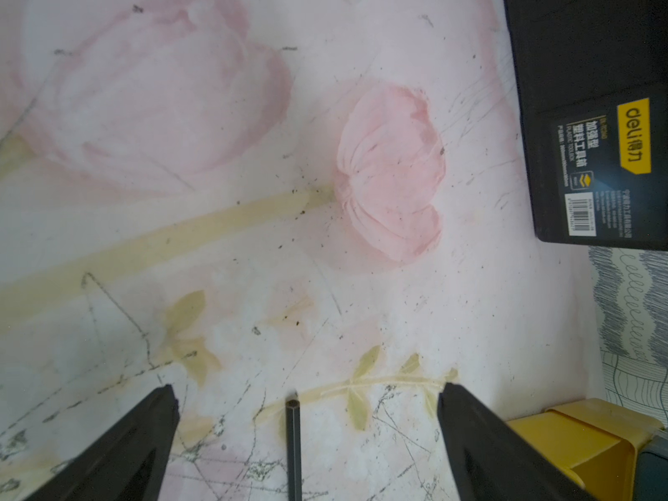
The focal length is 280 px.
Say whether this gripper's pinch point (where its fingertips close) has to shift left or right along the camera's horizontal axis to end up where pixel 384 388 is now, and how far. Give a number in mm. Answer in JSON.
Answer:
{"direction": "right", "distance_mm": 41}

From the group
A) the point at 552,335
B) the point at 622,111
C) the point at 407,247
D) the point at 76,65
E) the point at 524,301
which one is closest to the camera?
the point at 76,65

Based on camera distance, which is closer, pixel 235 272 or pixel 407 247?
pixel 235 272

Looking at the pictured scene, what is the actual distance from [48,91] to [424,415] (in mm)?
270

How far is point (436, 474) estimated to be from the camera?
9.31 inches

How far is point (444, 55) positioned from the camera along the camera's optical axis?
0.700ft

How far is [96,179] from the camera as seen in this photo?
0.091 meters

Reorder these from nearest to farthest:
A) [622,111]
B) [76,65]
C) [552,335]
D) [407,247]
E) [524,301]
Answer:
1. [76,65]
2. [407,247]
3. [622,111]
4. [524,301]
5. [552,335]

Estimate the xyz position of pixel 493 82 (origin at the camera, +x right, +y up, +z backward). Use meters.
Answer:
(0.139, 0.139, -0.260)

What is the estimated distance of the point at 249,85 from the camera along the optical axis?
0.405 ft

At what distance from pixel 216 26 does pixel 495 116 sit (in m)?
0.247

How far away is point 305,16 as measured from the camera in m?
0.139

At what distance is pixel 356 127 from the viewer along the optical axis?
0.165 meters

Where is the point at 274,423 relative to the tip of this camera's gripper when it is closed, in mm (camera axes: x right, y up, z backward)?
(-22, -33, -46)

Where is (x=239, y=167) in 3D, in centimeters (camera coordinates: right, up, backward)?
(-4.3, 3.5, -12.3)

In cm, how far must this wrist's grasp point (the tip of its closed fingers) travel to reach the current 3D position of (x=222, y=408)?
5.4

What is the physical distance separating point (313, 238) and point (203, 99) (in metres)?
0.078

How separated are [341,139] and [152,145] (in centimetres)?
9.5

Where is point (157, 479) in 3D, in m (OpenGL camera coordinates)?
(-0.054, -0.065, -0.082)

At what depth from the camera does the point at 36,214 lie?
0.082 metres

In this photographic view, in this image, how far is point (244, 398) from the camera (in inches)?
5.16

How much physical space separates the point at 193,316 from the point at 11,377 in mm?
56

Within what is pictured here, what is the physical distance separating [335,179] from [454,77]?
0.466ft

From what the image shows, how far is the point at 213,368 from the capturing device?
121 mm

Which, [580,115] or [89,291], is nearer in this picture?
[89,291]

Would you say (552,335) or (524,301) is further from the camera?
(552,335)

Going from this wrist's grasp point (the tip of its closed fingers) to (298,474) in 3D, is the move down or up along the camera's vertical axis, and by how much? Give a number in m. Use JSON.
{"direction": "down", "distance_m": 0.060}
